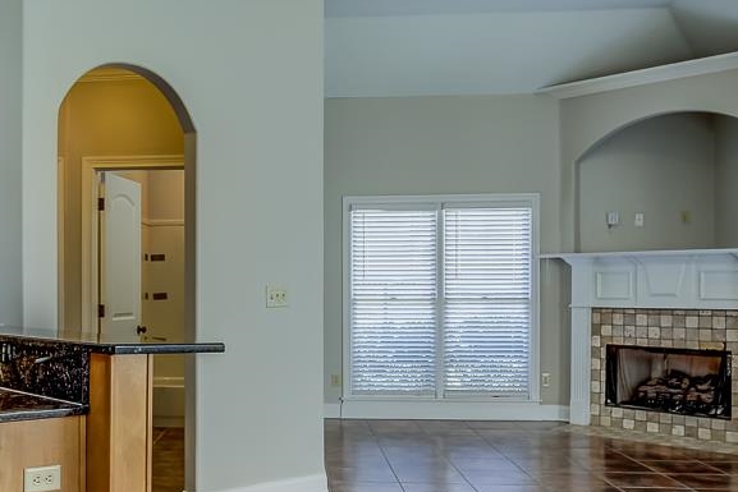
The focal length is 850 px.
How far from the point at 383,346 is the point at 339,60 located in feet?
8.38

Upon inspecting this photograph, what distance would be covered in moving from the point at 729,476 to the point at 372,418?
285 centimetres

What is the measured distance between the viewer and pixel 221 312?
4351 millimetres

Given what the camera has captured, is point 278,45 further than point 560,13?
No

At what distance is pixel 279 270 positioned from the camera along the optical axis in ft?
15.2

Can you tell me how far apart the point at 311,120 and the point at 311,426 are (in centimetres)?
171

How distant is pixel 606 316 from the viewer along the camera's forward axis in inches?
307

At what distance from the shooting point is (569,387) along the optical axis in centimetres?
793

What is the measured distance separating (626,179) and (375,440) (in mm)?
3283

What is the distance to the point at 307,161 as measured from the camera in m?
4.82

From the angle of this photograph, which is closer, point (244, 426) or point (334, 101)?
point (244, 426)

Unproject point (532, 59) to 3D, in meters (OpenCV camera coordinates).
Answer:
(1.27, -1.53, 7.73)

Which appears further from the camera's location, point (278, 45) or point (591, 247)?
point (591, 247)

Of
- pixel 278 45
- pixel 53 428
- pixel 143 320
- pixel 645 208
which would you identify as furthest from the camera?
pixel 645 208

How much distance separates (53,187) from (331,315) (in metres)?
4.46

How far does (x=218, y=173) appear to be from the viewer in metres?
4.40

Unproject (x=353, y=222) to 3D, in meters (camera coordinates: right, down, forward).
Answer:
(-0.18, -0.20, 7.96)

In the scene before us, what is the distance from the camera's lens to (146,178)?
7078 mm

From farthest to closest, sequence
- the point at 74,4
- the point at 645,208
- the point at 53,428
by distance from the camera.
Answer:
the point at 645,208
the point at 74,4
the point at 53,428

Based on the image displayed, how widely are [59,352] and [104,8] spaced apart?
6.87 ft

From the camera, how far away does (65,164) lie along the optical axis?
6.06 m

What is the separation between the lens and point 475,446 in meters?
6.63

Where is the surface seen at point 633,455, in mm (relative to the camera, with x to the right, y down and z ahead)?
(1806, 1510, 6582)
